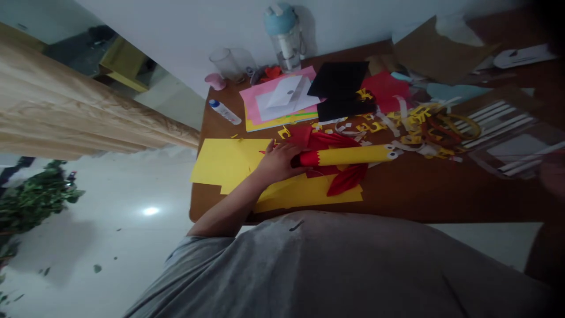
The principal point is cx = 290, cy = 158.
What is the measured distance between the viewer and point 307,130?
428 millimetres

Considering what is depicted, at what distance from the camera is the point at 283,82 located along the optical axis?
0.478 m

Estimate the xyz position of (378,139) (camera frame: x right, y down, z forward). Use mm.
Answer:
(241, -67, 378)

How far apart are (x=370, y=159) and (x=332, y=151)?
0.291 ft

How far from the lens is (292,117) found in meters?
0.455

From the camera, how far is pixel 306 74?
1.575 ft

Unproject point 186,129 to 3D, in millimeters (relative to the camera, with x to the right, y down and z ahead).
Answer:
(-569, -208, 765)

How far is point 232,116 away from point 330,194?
43.5 cm

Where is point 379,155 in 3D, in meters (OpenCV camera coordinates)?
(0.205, -0.008, 0.317)

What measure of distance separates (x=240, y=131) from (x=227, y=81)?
325 millimetres

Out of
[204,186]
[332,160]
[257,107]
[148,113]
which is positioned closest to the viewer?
[332,160]

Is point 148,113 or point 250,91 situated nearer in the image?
point 250,91

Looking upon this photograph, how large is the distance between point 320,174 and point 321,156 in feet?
0.219

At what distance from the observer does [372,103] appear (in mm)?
378

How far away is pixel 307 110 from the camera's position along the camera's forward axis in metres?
0.451

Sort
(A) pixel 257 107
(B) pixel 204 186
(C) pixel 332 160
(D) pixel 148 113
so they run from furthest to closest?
(D) pixel 148 113 > (A) pixel 257 107 > (B) pixel 204 186 > (C) pixel 332 160

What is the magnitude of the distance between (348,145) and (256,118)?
0.323 meters

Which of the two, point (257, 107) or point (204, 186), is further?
point (257, 107)

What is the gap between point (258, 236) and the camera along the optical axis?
0.238 m

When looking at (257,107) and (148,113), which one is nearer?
(257,107)

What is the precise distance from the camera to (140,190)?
1.972 meters

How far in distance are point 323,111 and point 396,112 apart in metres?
0.199

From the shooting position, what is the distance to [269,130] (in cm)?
45.9
